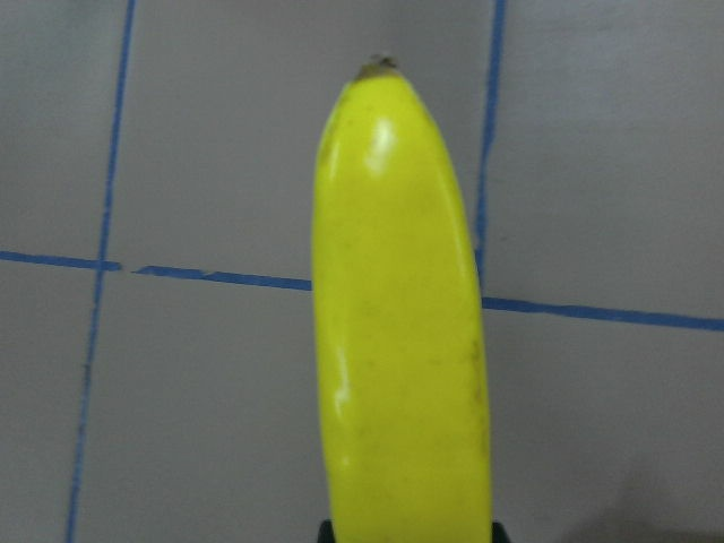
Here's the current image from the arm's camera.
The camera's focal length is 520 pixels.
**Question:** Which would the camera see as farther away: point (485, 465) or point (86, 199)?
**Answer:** Point (86, 199)

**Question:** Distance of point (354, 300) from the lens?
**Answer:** Approx. 121 mm

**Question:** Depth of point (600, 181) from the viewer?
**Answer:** Approx. 434 mm

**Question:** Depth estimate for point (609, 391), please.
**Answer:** Approx. 419 mm

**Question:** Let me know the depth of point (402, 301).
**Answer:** Approx. 119 mm

